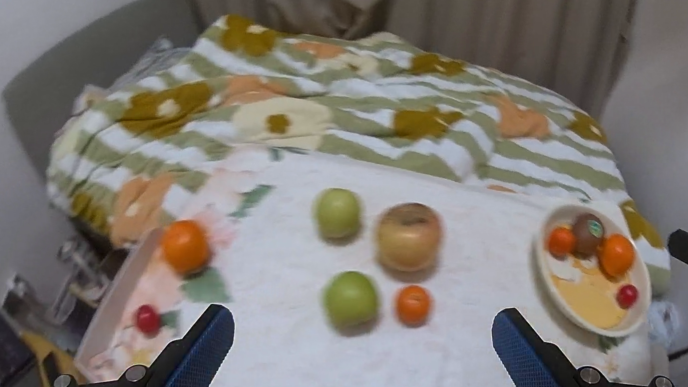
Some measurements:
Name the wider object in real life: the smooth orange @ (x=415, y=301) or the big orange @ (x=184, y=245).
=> big orange
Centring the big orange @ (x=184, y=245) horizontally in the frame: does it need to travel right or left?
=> right
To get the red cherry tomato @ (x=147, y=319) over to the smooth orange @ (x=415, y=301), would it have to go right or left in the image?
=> right
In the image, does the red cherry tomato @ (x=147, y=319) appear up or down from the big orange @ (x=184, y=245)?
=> down
